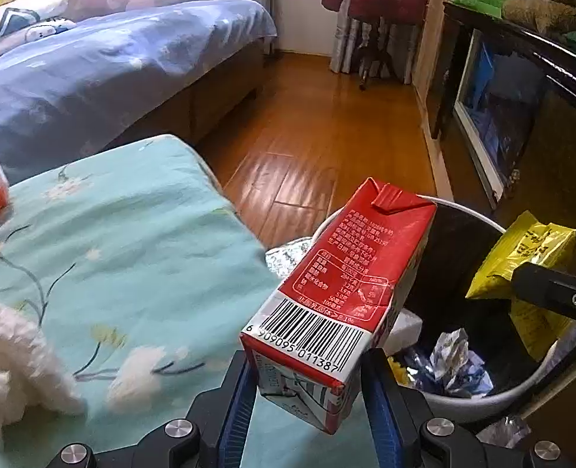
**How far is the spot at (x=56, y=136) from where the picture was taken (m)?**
Close to 0.537 metres.

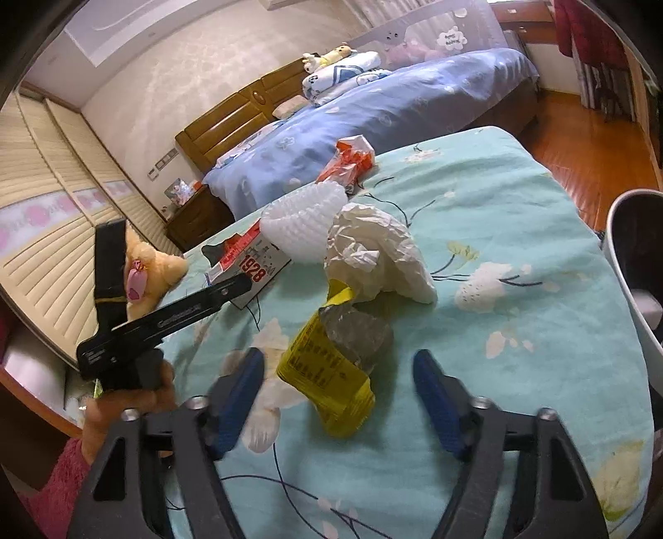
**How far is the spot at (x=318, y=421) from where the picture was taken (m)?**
Close to 0.132 metres.

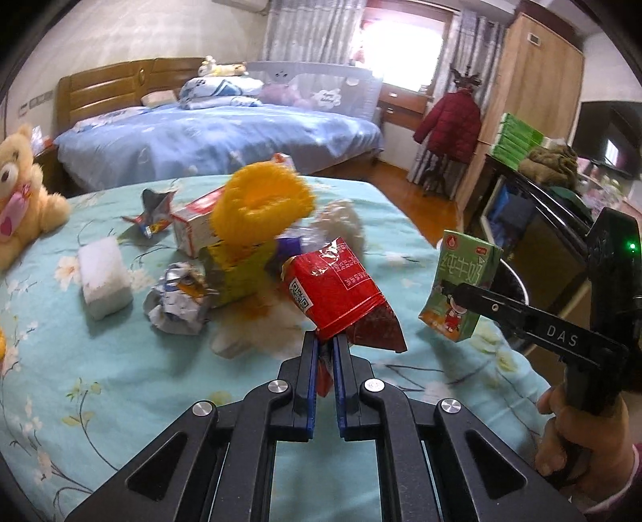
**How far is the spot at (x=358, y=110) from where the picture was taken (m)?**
Close to 1.624 metres.

